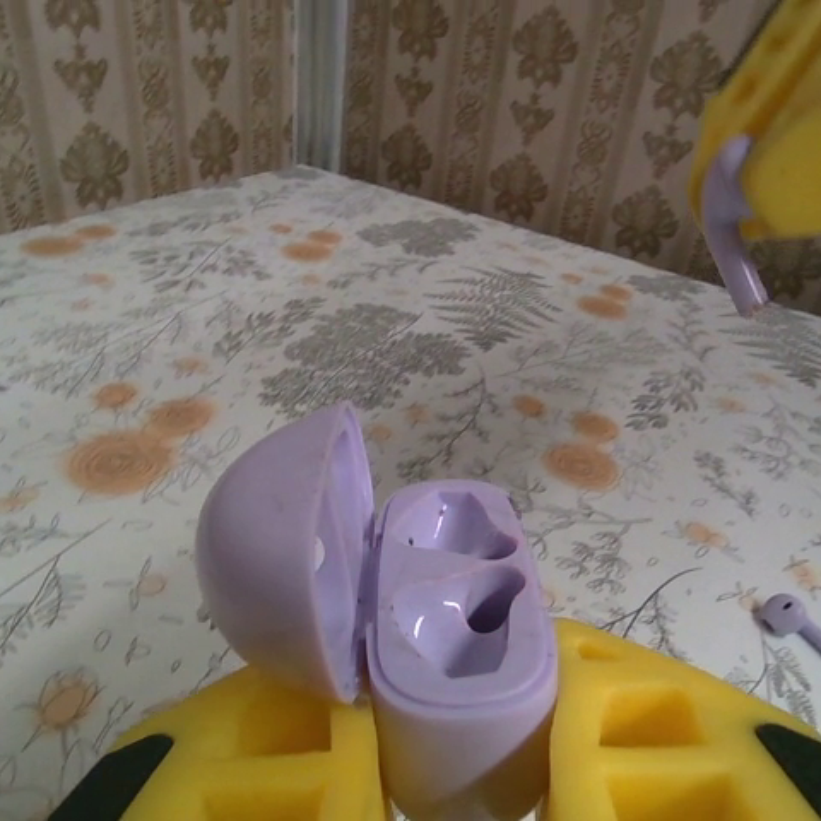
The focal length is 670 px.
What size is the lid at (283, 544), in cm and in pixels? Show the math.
Real size ≈ 2.9 cm
Endpoints: (272, 675), (294, 422)
Size in pixels = √((294 − 272)² + (675 − 422)²) = 254 px
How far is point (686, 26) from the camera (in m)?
0.580
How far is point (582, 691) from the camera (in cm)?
6.8
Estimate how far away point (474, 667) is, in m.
0.073
